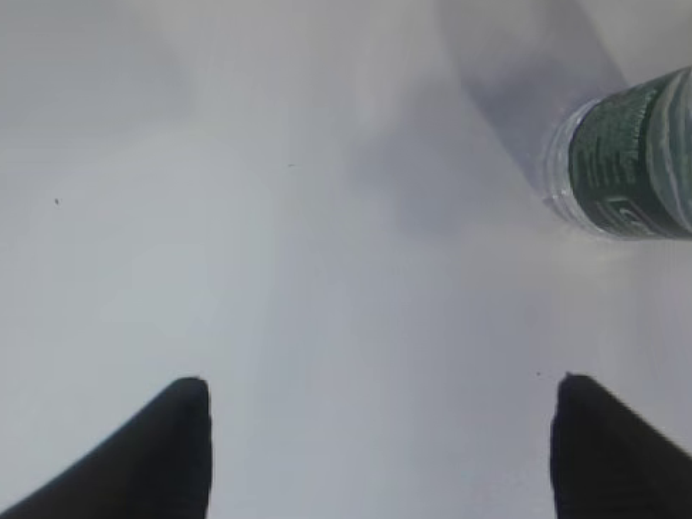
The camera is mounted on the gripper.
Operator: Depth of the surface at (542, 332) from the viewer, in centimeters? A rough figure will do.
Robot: About 29 cm from the camera.
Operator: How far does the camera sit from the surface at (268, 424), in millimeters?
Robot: 275 mm from the camera.
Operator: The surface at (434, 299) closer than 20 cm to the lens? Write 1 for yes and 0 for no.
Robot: 0
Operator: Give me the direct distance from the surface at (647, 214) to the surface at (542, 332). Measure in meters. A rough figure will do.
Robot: Estimated: 0.08 m.
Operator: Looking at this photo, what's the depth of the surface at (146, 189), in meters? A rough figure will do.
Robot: Depth: 0.27 m.
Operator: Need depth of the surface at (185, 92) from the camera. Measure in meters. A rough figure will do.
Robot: The camera is 0.27 m from the surface at (185, 92).
